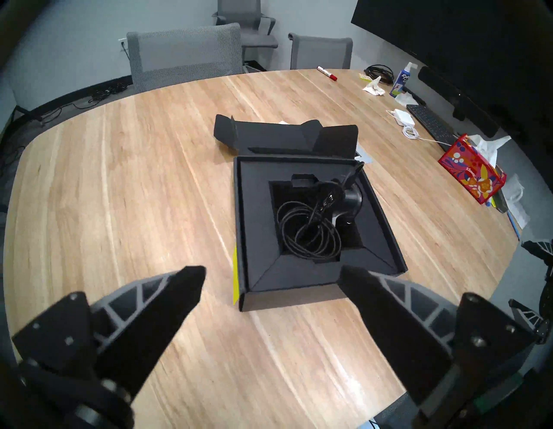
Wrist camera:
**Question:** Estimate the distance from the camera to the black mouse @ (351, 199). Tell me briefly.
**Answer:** Close to 0.281 m.

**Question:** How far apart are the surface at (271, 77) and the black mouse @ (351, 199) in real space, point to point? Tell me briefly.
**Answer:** About 0.801 m, straight-line.

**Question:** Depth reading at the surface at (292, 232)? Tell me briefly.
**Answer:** Depth: 0.281 m.

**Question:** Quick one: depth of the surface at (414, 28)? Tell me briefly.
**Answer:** 0.800 m, roughly.

